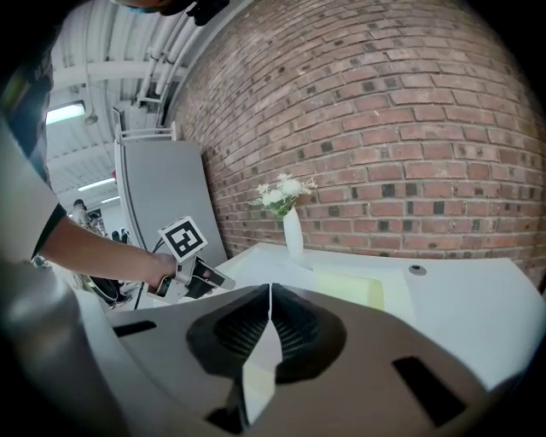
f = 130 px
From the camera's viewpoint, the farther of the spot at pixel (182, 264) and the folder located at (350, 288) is the folder located at (350, 288).
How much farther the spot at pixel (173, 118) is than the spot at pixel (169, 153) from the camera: 53.2 centimeters.
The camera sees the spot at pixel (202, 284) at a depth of 22.4 centimeters.
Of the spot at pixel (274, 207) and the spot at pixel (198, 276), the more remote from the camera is the spot at pixel (274, 207).
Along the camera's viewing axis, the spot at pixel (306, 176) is 48.1 centimeters out.
